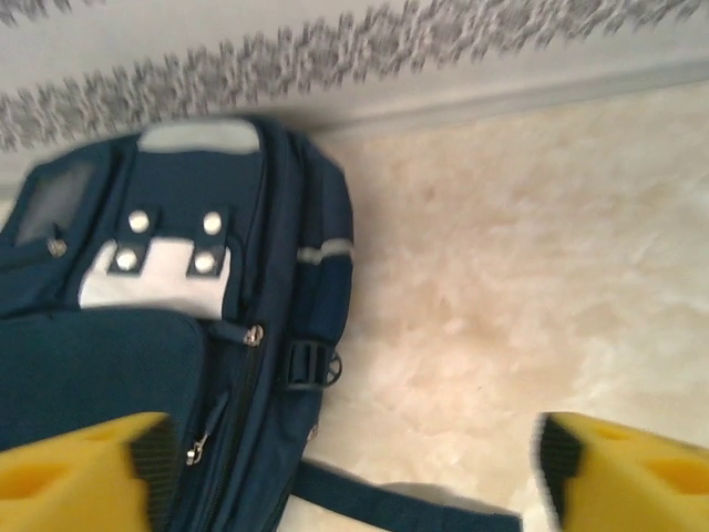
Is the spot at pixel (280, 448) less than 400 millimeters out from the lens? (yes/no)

yes

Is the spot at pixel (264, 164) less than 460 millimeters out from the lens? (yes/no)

yes

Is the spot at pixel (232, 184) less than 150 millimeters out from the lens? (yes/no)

no

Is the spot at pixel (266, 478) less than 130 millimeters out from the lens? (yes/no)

no

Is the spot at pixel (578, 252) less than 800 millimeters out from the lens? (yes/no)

yes

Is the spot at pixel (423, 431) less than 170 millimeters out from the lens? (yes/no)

no

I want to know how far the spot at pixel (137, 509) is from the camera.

81 millimeters

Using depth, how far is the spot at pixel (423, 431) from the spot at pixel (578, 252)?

189 millimeters

